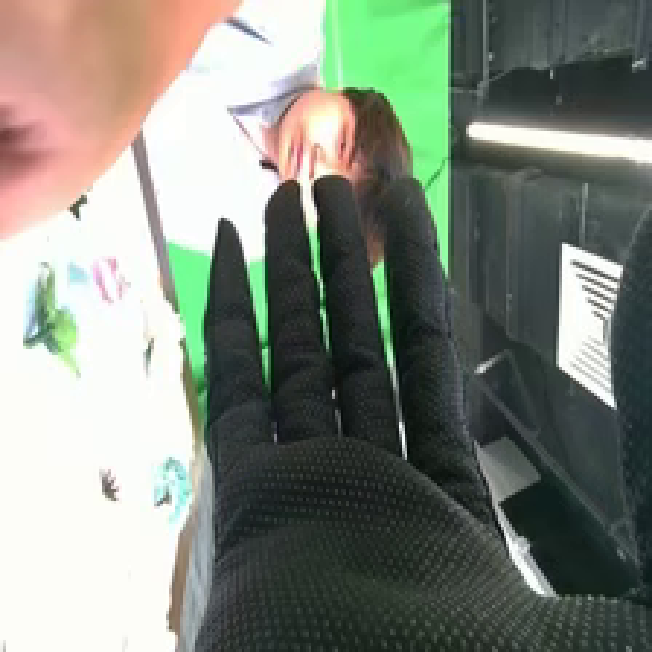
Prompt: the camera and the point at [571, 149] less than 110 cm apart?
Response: No.

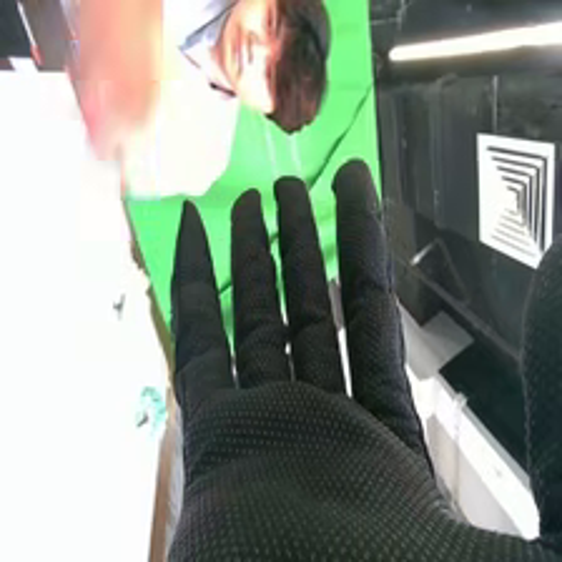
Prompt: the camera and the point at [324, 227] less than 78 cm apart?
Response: No.

